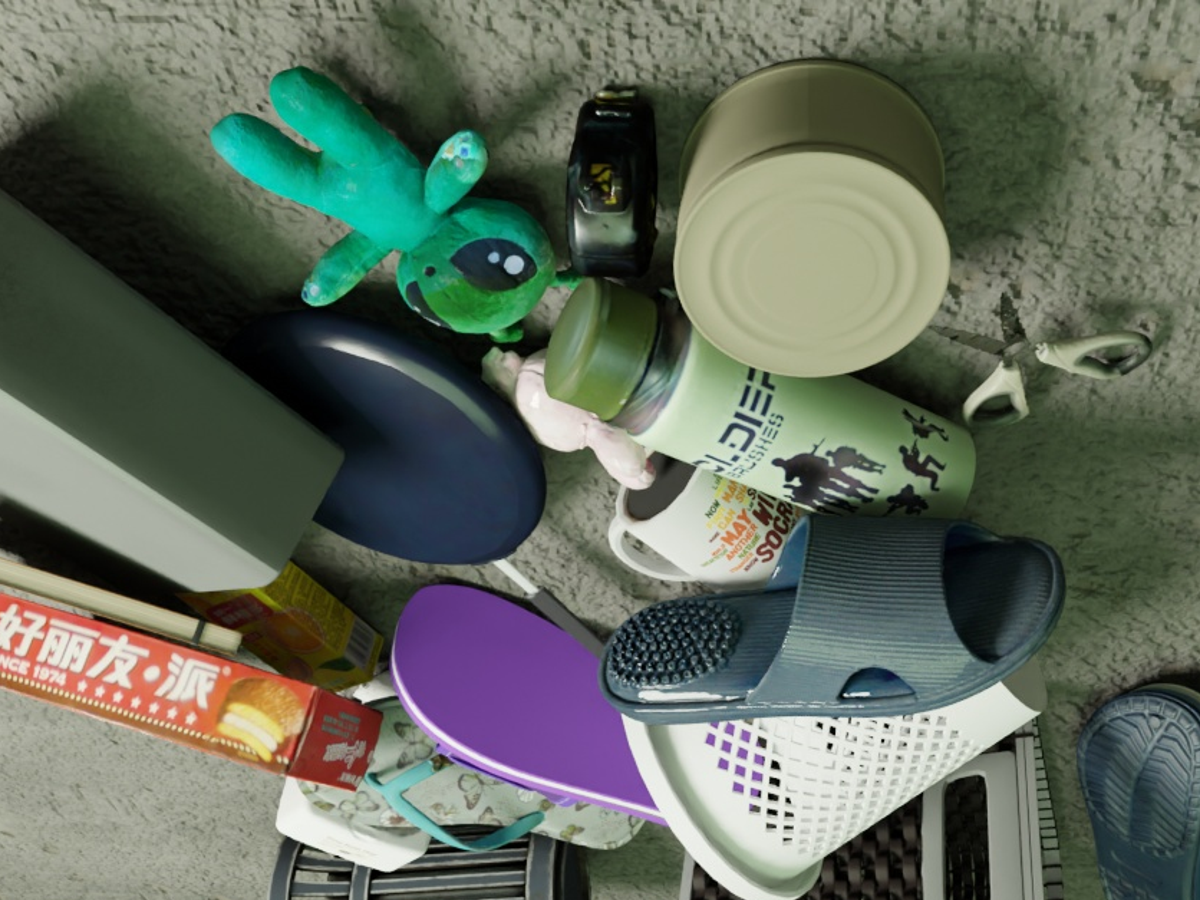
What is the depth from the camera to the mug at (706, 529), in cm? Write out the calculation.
Opposite edges: (615, 500), (778, 562)
Actual size parallel to the image plane ≈ 10.2 cm
Size in pixels = sqrt((778 - 615)^2 + (562 - 500)^2) = 174 px
Focal length ≈ 1320 px
Depth = focal length * actual size / size in pixels = 1320 * 10.2 / 174 = 77.4 cm
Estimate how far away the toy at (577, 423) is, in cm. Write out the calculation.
Opposite edges: (492, 349), (639, 489)
Actual size parallel to the image plane ≈ 11.1 cm
Size in pixels = sqrt((639 - 492)^2 + (489 - 349)^2) = 203 px
Depth = focal length * actual size / size in pixels = 1320 * 11.1 / 203 = 72.2 cm
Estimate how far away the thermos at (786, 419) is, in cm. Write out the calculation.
Opposite edges: (552, 329), (963, 509)
Actual size parallel to the image plane ≈ 23.5 cm
Size in pixels = sqrt((963 - 552)^2 + (509 - 329)^2) = 449 px
Depth = focal length * actual size / size in pixels = 1320 * 23.5 / 449 = 69.1 cm
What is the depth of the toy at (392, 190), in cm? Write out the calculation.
Opposite edges: (311, 69), (496, 342)
Actual size parallel to the image plane ≈ 15.8 cm
Size in pixels = sqrt((496 - 311)^2 + (342 - 69)^2) = 330 px
Depth = focal length * actual size / size in pixels = 1320 * 15.8 / 330 = 63.2 cm
